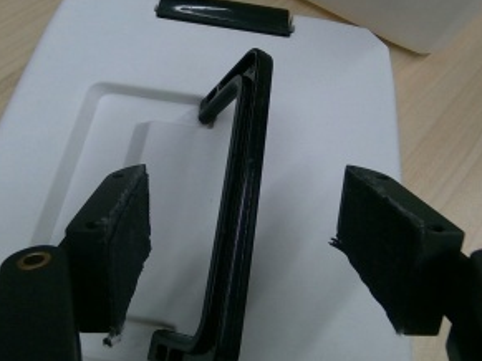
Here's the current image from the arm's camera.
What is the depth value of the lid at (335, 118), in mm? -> about 166 millimetres
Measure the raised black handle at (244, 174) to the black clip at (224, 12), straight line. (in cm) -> about 11.3 centimetres
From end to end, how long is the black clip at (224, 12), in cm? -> about 6.9 centimetres
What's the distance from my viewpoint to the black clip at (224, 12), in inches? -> about 7.2 inches
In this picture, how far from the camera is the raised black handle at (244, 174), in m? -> about 0.102 metres
